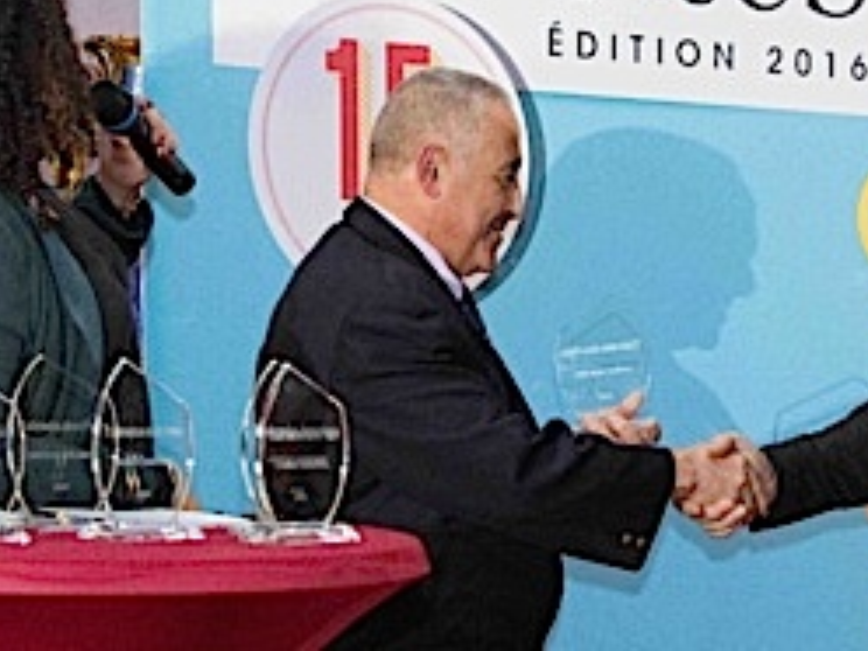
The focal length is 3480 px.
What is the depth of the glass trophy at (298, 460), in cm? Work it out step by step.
Endpoints: (289, 360), (289, 535)
Physical size ≈ 17.5 cm
Apparent size = 535 − 360 = 175 px
Depth = focal length × physical size / apparent size = 3480 × 17.5 / 175 = 348.0 cm
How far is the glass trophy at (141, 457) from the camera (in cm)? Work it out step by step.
Endpoints: (127, 356), (144, 520)
Physical size ≈ 17.7 cm
Apparent size = √((144 − 127)² + (520 − 356)²) = 165 px
Depth = focal length × physical size / apparent size = 3480 × 17.7 / 165 = 373.3 cm
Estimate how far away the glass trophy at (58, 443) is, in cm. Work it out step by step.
Endpoints: (44, 353), (44, 513)
Physical size ≈ 17.2 cm
Apparent size = 513 − 353 = 160 px
Depth = focal length × physical size / apparent size = 3480 × 17.2 / 160 = 374.1 cm
